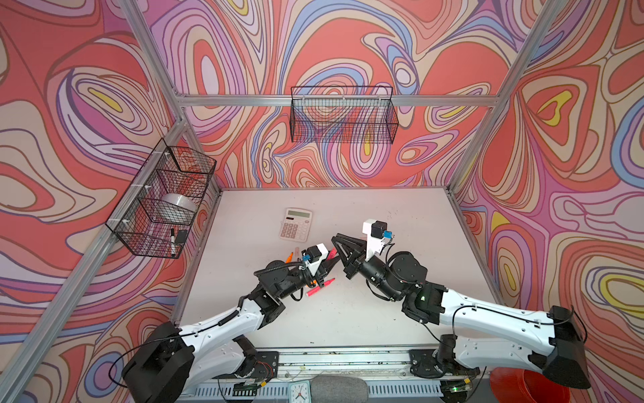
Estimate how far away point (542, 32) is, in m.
0.758
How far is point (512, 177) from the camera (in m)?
0.879
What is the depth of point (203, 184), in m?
0.803
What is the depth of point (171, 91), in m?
0.870
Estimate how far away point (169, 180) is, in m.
0.779
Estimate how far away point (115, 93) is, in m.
0.665
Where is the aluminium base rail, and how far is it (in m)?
(386, 371), 0.738 m
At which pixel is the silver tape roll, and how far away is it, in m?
(189, 203), 0.747 m
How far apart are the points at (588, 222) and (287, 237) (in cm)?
92.7
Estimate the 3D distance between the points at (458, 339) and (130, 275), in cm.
92.7
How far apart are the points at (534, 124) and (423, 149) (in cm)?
40.8
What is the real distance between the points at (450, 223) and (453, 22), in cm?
75.8
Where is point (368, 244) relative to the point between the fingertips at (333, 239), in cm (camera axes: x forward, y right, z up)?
-8.6, 7.3, -0.2
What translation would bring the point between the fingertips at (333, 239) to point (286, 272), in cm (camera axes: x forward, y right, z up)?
-5.9, -11.3, -7.2
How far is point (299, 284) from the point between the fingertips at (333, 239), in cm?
15.1
